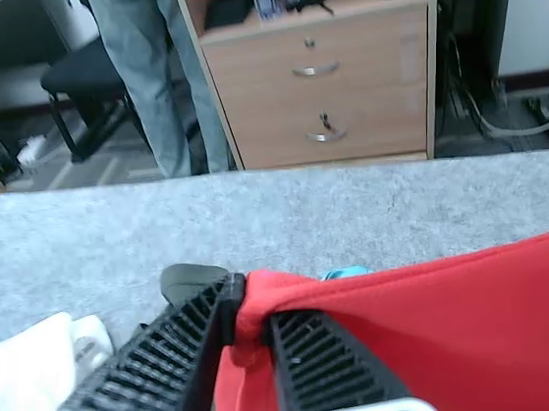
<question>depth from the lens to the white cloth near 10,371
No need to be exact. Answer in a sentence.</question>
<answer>Its depth is about 12 inches.</answer>
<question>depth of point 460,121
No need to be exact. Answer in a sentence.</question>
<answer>Its depth is about 57 inches.</answer>
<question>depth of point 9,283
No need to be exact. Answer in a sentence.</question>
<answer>Its depth is about 16 inches.</answer>
